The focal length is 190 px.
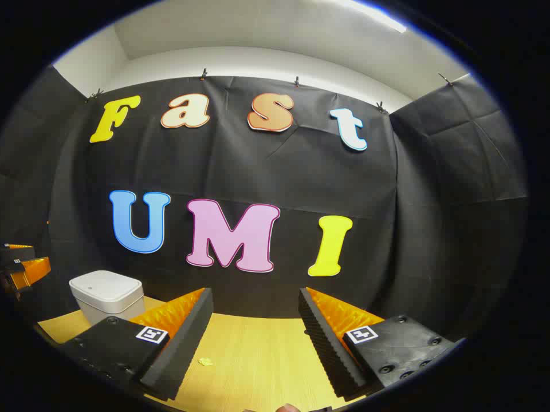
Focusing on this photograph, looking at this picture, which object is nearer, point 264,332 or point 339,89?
point 264,332

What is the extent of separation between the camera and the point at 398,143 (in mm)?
917

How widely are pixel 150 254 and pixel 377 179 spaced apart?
49.13 inches

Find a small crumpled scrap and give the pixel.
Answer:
(205,361)

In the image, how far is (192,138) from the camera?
74.5cm

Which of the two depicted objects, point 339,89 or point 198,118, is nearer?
point 198,118

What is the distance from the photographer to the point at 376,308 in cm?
86.7

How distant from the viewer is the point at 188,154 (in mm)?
745

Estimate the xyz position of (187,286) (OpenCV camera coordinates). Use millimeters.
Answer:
(-419, 455, 746)

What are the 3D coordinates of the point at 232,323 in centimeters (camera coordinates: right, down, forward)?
(-17.5, 60.0, 65.5)

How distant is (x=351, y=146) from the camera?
856 mm

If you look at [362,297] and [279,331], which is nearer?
[279,331]

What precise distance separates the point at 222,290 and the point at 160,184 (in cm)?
64.9

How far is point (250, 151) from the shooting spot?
0.777 metres

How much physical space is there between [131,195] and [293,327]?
1059 millimetres

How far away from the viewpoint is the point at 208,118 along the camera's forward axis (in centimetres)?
75.3

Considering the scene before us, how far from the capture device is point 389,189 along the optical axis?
2.936 ft

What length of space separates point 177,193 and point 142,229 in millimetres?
283
